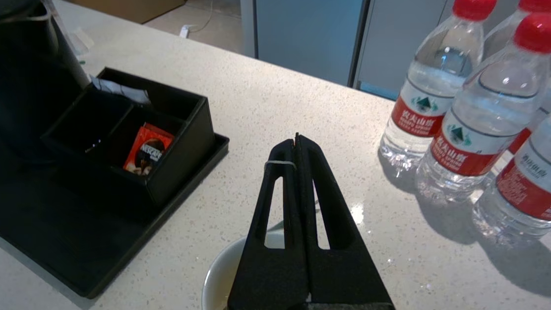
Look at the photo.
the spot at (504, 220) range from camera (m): 0.310
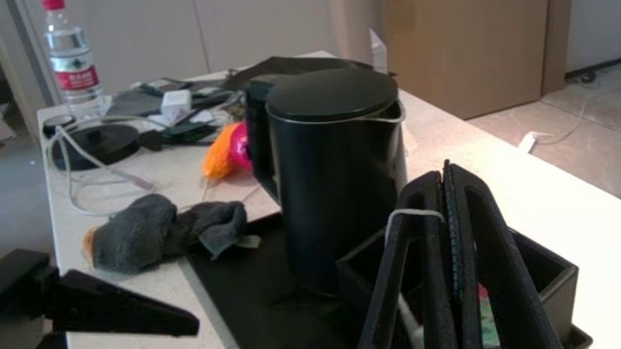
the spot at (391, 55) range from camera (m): 2.680
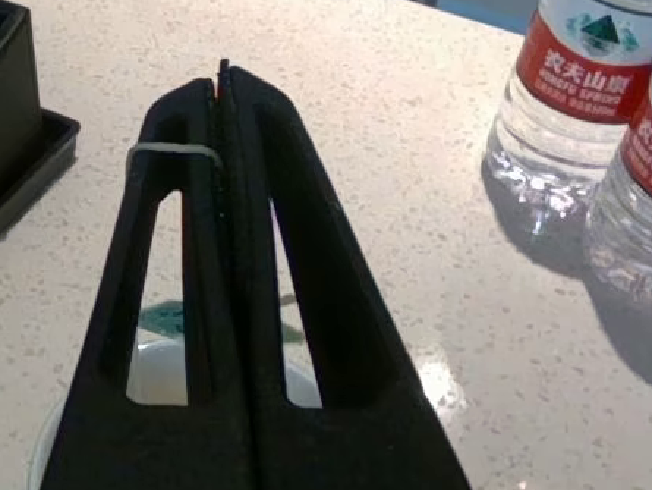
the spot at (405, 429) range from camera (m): 0.082
